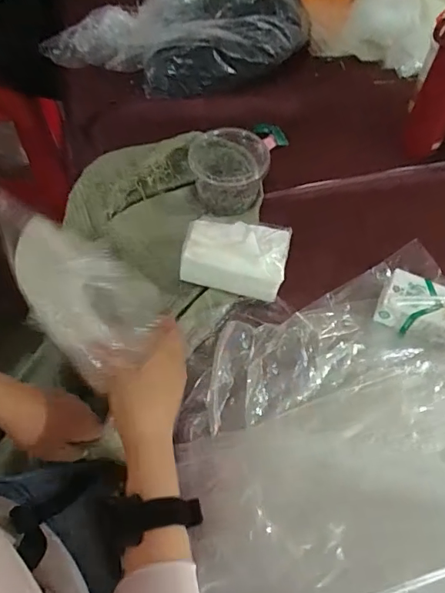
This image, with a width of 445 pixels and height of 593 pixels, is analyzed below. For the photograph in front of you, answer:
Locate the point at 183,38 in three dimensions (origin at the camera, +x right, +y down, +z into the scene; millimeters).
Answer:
(-64, -421, 803)

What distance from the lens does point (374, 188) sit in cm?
73.4

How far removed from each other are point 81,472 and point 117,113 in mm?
637

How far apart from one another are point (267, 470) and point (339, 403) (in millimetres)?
114

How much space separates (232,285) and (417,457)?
29.0 cm

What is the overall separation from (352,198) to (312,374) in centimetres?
29.8

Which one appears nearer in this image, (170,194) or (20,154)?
(170,194)

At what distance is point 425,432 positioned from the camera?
512mm

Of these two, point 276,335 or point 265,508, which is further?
point 276,335

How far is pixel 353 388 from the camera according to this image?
21.65 inches

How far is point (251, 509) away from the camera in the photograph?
47.3 centimetres

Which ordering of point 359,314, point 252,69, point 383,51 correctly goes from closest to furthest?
point 359,314
point 252,69
point 383,51

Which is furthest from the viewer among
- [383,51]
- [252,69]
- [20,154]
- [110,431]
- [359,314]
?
[20,154]

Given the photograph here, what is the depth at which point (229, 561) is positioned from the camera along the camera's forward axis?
44.9cm

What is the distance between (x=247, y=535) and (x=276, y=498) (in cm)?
4.6

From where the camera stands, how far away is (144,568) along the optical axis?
0.336 m

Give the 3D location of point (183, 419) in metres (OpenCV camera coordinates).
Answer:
(-0.044, 0.140, 0.534)

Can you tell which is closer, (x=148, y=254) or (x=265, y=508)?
(x=265, y=508)

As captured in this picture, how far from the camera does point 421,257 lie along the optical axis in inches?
26.32

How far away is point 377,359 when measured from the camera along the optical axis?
58.1 centimetres

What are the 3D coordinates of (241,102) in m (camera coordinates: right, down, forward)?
(0.031, -0.325, 0.822)

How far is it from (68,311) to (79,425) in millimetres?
141

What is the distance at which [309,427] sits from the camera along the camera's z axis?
20.30 inches
